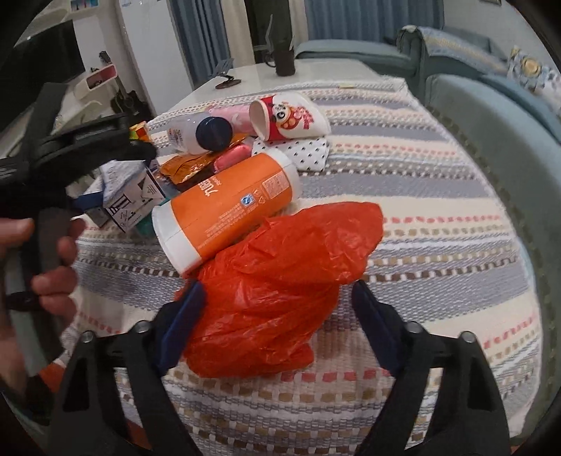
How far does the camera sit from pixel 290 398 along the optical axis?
0.103 metres

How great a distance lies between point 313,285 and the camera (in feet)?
0.328

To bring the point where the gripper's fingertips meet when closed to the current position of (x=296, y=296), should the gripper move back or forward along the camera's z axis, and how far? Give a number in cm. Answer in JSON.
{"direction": "back", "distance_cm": 2.3}

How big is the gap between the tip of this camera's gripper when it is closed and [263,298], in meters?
0.026

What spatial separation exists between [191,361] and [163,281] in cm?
9.9

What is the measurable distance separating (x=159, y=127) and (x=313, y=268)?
53.4cm

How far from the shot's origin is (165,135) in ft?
1.274

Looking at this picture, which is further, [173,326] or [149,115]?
[149,115]

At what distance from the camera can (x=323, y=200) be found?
0.665 feet

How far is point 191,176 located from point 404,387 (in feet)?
0.790

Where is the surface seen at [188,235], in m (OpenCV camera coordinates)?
(-0.061, 0.005, 0.135)

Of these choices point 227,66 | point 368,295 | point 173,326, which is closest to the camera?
point 173,326

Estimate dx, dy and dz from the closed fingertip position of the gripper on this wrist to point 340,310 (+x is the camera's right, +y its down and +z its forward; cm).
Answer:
(4.0, 1.9, 0.6)

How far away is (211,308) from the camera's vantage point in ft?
0.352

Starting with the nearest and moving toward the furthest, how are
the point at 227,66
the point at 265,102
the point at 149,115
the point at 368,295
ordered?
1. the point at 368,295
2. the point at 265,102
3. the point at 227,66
4. the point at 149,115

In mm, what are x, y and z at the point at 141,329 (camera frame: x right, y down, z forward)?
(-55, 40, 66)

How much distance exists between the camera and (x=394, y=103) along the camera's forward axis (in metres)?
0.346

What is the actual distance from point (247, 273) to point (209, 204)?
0.207ft

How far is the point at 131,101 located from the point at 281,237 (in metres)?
2.272

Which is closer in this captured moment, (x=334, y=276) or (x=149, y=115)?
(x=334, y=276)

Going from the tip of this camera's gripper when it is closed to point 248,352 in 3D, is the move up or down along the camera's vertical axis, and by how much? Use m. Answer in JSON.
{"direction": "down", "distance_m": 0.025}

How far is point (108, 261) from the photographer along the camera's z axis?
19.2cm

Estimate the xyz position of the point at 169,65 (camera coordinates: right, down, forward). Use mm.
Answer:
(-1037, -1532, 1398)

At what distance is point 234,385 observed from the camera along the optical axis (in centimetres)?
11.1

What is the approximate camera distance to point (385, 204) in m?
0.189

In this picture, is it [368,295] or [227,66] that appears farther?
[227,66]

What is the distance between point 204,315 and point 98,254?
215 mm
